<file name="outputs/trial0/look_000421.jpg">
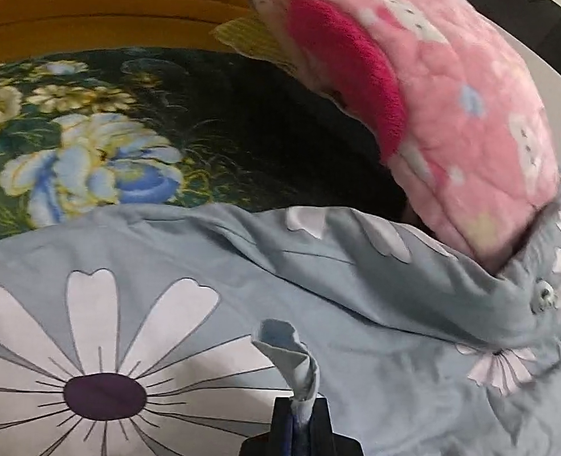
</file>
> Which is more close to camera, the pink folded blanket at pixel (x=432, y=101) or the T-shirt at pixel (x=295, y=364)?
The T-shirt.
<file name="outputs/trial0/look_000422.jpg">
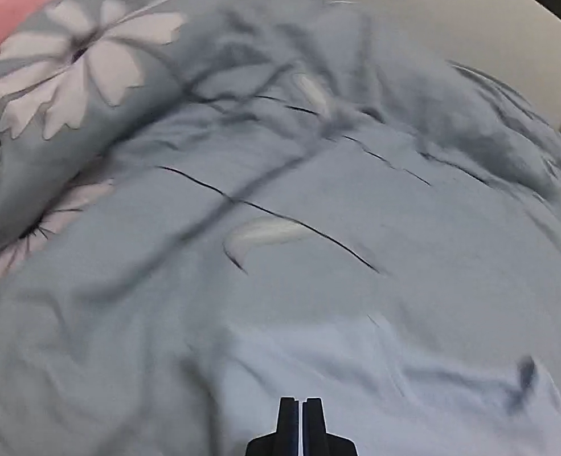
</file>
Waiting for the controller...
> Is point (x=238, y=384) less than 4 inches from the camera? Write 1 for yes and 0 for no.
0
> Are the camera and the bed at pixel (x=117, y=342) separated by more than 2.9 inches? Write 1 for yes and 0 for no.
1
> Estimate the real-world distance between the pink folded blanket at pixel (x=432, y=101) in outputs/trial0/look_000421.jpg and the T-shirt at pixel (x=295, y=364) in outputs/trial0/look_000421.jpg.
9.7 inches.
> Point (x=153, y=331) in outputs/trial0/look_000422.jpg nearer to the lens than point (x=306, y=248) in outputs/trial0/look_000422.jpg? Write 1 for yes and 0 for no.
1
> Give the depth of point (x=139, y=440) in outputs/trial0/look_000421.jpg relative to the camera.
5.7 inches.
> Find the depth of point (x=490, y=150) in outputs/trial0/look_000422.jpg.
18.3 inches.
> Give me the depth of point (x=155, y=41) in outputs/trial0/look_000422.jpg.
10.2 inches.
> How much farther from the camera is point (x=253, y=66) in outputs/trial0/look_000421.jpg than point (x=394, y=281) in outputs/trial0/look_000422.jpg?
16.5 inches.
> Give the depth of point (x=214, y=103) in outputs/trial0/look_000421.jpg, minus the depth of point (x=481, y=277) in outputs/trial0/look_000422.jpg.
8.3 inches.
